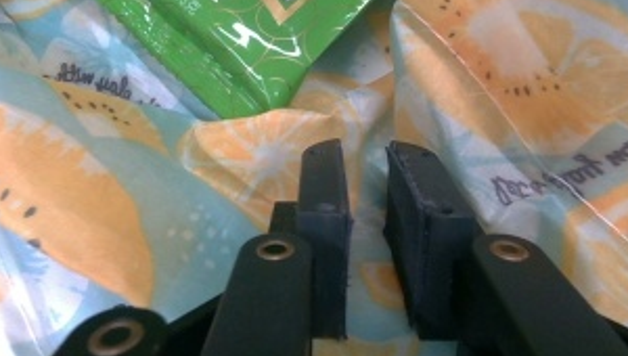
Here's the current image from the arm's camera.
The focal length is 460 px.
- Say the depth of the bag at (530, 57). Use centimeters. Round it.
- 9cm
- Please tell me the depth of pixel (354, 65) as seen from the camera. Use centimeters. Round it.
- 10cm
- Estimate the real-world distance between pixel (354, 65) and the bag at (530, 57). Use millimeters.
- 38mm
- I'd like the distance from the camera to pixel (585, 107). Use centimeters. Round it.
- 9cm
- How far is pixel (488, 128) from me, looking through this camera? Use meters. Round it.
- 0.09m
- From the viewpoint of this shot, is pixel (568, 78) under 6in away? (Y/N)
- Y
